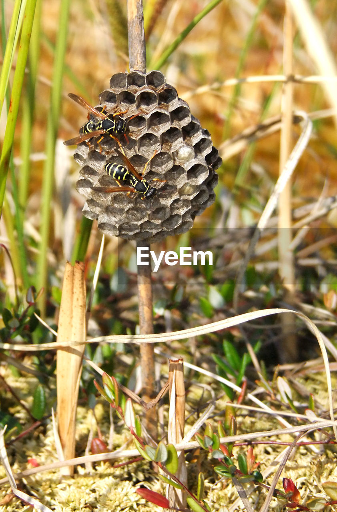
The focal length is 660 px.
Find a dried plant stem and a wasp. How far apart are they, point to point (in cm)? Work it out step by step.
Dried plant stem: at (70, 356), depth ≈ 24.3 cm
Wasp: at (99, 125), depth ≈ 21.0 cm
Gap across the image ≈ 8.0 cm
Depth gap = 24.3 − 21.0 = 3.3 cm
Straight-line distance = √(gap across the image² + depth gap²) = √(8.0² + 3.3²) = 8.7 cm
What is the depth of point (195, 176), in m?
0.218
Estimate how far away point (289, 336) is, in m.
0.310
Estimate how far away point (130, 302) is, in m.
0.336
